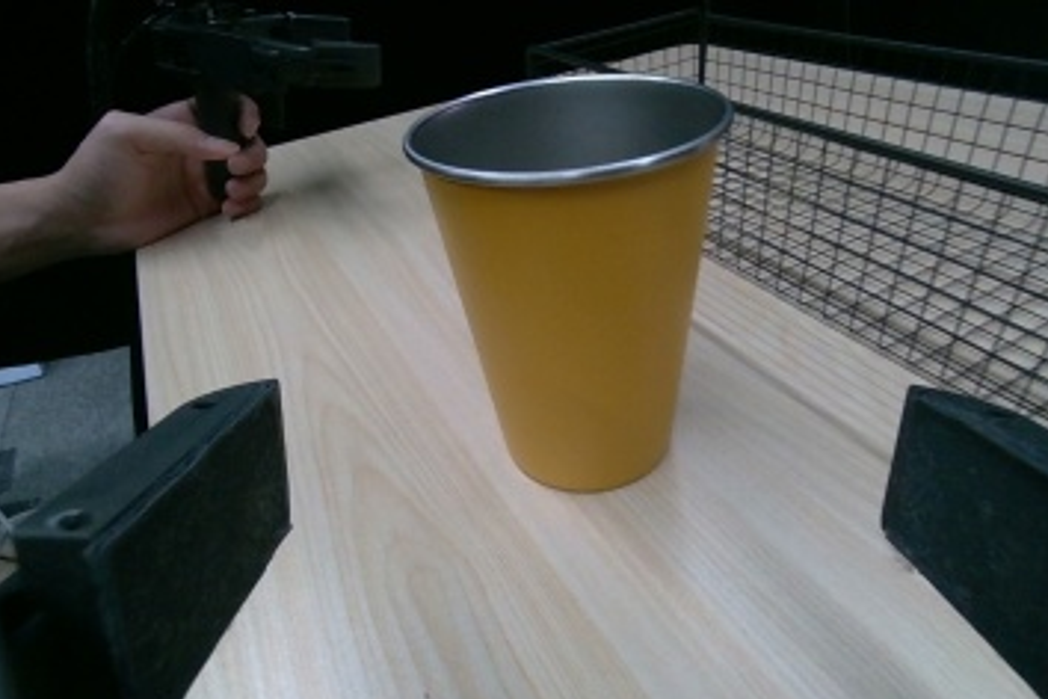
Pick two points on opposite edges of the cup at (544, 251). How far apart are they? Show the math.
Real size ≈ 12.0 cm
Edge pixels: (507, 444), (578, 75)
Apparent size = √((578 − 507)² + (444 − 75)²) = 376 px
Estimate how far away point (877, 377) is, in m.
0.240
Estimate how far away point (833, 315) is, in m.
0.273
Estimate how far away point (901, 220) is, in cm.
33.6
